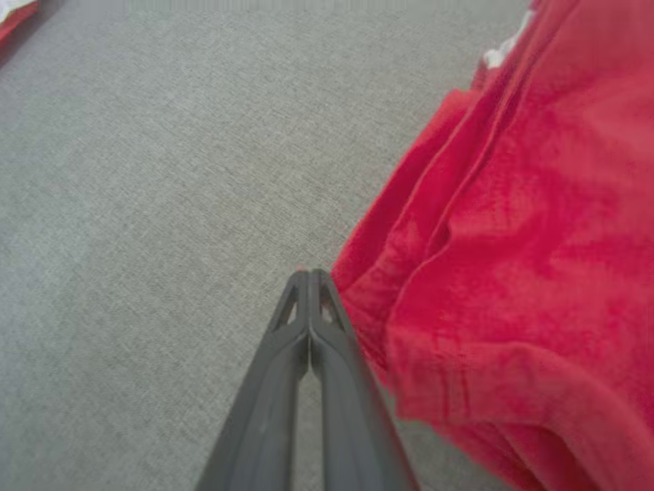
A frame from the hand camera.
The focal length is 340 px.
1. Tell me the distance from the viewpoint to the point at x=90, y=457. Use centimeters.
Roughly 12.1 cm from the viewpoint.
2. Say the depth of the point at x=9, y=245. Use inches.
It's roughly 6.5 in from the lens.
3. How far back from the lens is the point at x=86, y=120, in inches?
It's 7.4 in away.
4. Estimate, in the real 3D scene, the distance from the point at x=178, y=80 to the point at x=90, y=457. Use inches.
approx 7.4 in
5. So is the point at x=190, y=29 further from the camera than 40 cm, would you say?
No
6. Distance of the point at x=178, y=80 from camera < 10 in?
Yes
